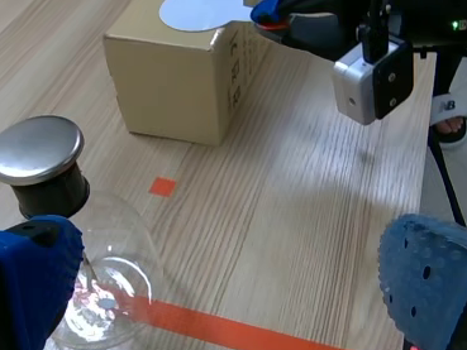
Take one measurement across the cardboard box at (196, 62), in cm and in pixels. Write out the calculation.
Physical size ≈ 13.9 cm
Edges: (126, 7), (245, 100)
Apparent size = √((245 − 126)² + (100 − 7)²) = 151 px
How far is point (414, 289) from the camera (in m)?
0.11
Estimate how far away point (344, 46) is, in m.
0.35
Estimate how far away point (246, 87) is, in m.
0.49
